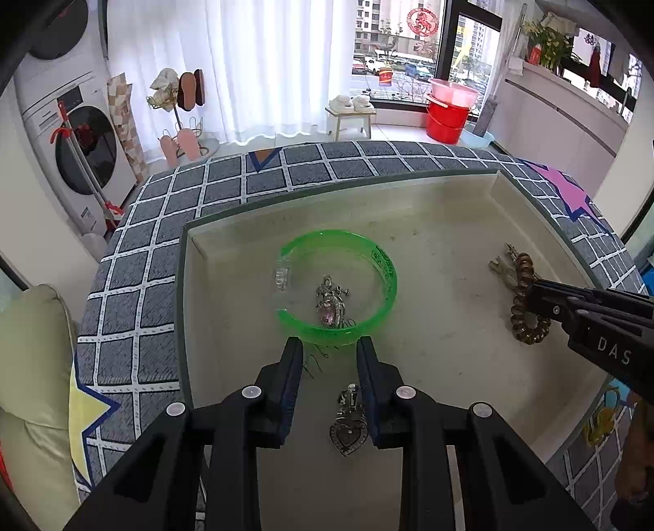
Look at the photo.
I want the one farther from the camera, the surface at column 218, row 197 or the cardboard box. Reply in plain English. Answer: I can't tell, because I don't see any cardboard box.
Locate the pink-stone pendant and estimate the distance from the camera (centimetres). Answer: column 331, row 307, 14.0cm
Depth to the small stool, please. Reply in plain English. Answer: 135.5cm or so.
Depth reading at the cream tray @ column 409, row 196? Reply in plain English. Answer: 19.0cm from the camera.
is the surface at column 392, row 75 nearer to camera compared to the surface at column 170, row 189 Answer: nope
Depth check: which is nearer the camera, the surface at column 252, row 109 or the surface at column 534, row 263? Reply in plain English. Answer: Should be the surface at column 534, row 263.
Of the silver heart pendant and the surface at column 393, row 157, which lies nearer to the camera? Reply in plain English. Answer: The silver heart pendant, I think.
